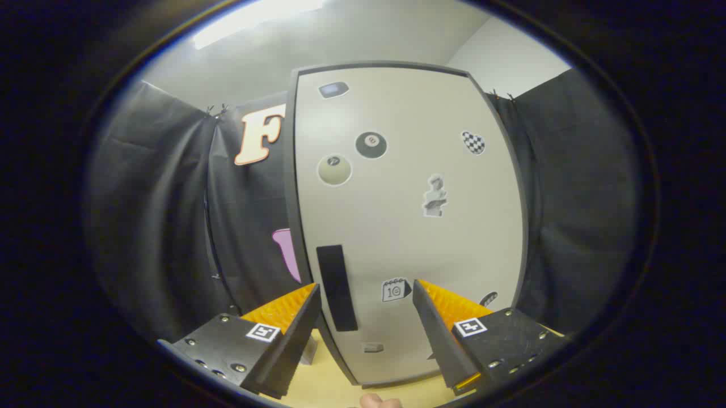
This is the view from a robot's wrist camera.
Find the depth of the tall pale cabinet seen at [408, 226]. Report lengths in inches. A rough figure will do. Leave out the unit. 8
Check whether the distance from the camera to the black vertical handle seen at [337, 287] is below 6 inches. No
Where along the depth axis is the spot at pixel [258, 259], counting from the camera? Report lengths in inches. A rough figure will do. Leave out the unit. 22
